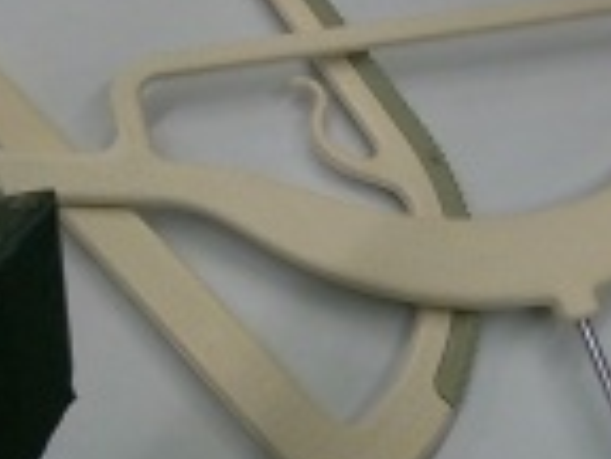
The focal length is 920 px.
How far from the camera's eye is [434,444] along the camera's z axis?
0.166m

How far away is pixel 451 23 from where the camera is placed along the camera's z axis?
21.9cm

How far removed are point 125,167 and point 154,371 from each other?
0.041 metres

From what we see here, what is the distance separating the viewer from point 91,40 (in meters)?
0.203

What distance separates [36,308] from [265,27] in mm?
132

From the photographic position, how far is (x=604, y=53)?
22.4cm

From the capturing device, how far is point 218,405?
16.7 centimetres

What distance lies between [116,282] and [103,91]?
0.152ft

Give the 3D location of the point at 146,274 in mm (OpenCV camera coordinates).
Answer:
(-29, 8, 172)

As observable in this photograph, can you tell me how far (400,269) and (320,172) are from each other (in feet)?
0.095

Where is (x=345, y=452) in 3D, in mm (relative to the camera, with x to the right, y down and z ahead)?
(7, 38, 162)

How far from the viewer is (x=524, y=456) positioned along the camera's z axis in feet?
0.560

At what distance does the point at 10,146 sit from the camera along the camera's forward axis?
0.183 meters

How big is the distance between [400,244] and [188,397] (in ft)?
0.167

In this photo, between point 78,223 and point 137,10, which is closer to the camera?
point 78,223

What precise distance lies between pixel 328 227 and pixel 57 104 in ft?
0.207

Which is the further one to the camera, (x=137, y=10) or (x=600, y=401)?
(x=137, y=10)

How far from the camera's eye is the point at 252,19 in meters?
0.213

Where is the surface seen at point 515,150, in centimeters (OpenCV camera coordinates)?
(4.7, -1.8, 20.5)

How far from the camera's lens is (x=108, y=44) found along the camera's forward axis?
203 mm

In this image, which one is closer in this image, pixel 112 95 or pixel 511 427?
pixel 511 427
